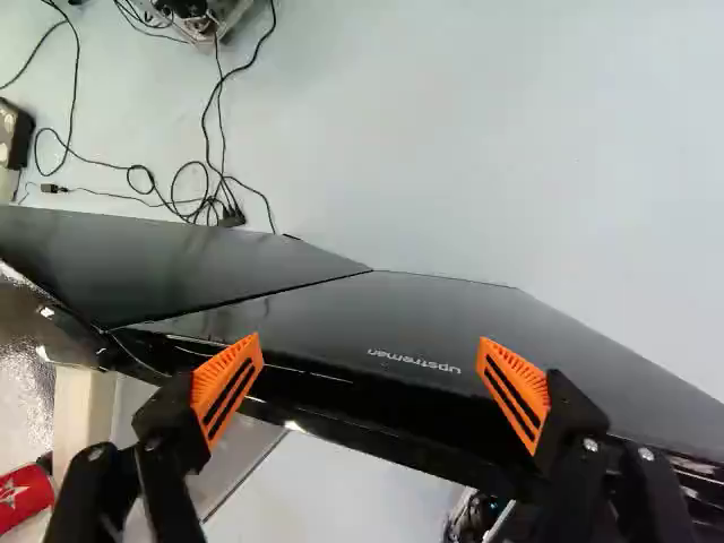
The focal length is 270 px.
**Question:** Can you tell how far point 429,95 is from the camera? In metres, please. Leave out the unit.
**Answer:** 0.864

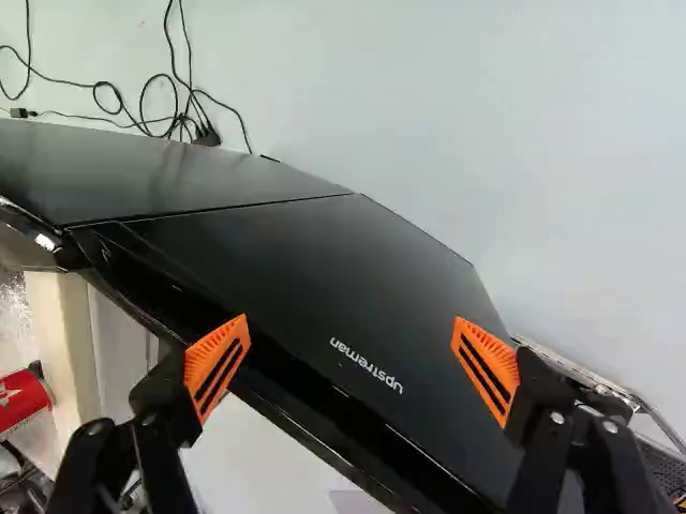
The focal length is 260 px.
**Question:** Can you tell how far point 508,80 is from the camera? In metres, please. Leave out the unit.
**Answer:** 0.695

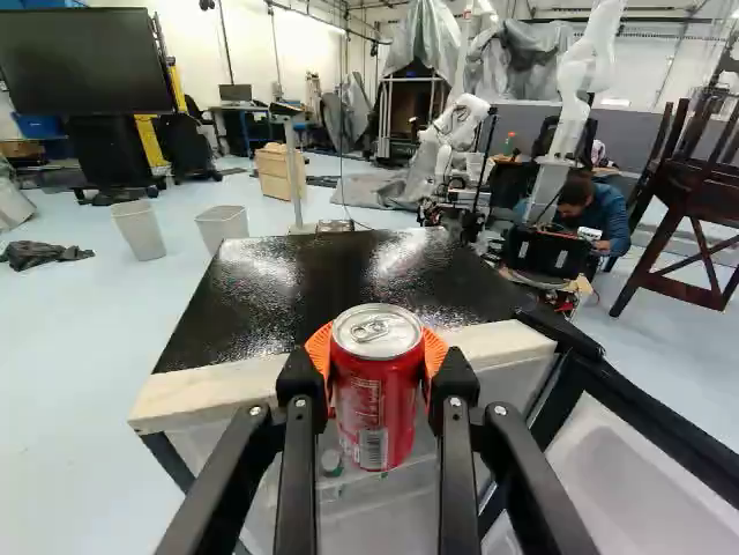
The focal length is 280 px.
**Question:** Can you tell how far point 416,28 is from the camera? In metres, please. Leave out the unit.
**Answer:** 4.118

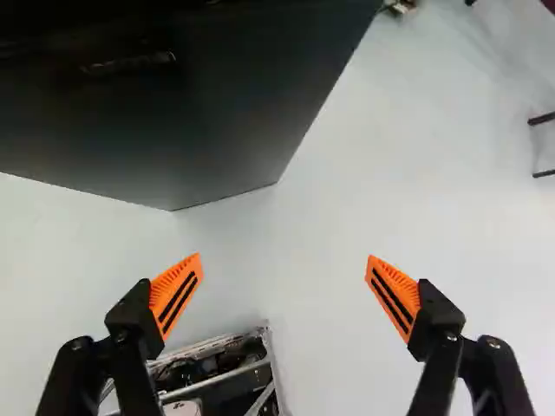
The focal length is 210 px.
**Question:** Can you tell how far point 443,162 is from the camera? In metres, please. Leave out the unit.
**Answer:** 1.096

